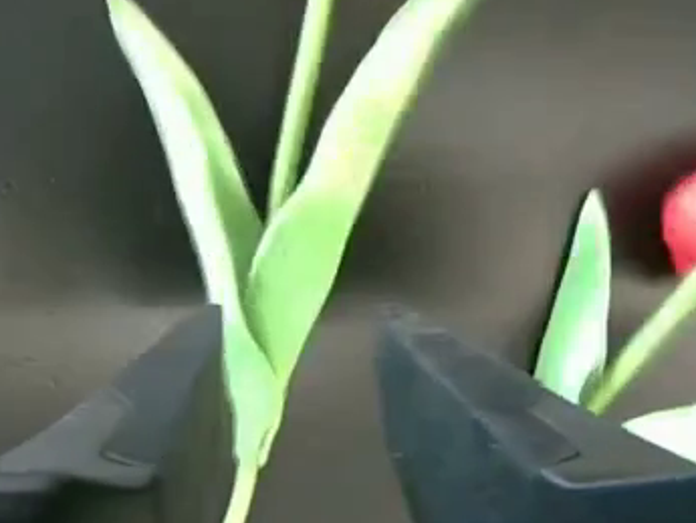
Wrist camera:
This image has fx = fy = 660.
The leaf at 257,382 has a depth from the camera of 5 inches.
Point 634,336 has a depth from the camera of 7 inches.
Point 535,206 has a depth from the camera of 6 inches.
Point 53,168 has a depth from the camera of 6 inches.
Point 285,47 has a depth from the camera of 6 inches.
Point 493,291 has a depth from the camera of 6 inches.
